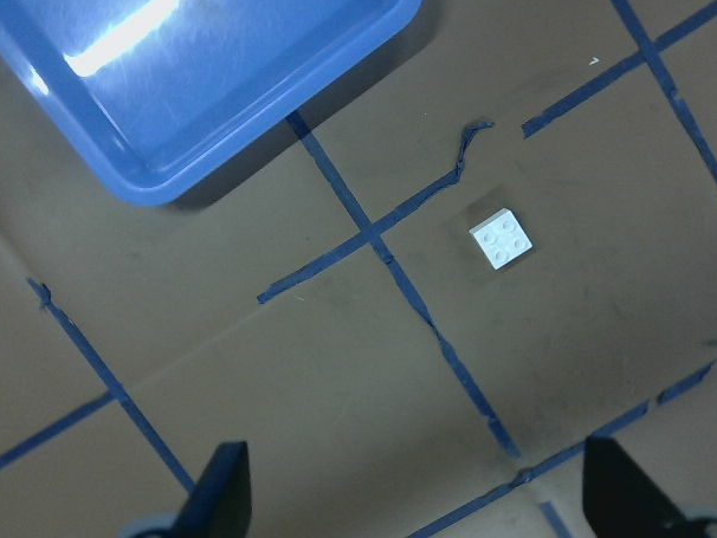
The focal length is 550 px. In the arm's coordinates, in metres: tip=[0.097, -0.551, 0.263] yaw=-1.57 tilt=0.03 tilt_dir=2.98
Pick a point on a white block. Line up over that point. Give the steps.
White block: pixel (501, 235)
Spot straight below the gripper: (391, 288)
Gap right in the picture ≈ 0.080 m
Gap up in the picture ≈ 0.042 m
Picture right, in the arm's axes = (cos(yaw), sin(yaw)) = (cos(-1.57), sin(-1.57)) = (0.001, -1.000)
Picture up, in the arm's axes = (-sin(yaw), cos(yaw)) = (1.000, 0.001)
Move = gap right * picture right + gap up * picture up = 0.080 * (0.001, -1.000) + 0.042 * (1.000, 0.001) = (0.042, -0.080) m
Goal = tip + move = (0.097, -0.551) + (0.042, -0.080) = (0.139, -0.631) m
Length of the move = sqrt(0.042^2 + (-0.080)^2) = 0.090 m
Lined up before moving (within 0.02 m)? 0.090 >= 0.02, so no
